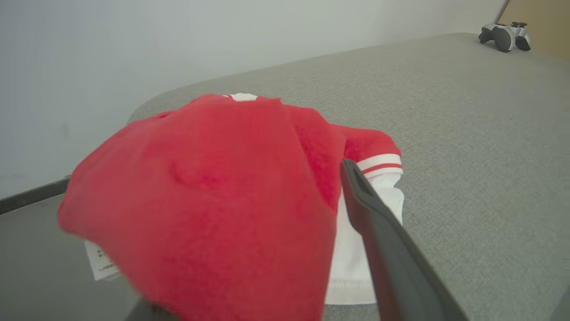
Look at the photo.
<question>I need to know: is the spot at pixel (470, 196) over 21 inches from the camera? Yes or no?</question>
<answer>no</answer>
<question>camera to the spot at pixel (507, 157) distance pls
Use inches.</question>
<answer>10 inches</answer>
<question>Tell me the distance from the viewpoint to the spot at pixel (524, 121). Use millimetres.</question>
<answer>305 millimetres</answer>
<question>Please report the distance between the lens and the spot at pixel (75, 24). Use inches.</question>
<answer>17 inches</answer>
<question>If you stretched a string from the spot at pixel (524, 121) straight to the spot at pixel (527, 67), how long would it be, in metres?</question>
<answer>0.25 metres</answer>
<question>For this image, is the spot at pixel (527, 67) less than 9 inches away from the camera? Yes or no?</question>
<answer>no</answer>
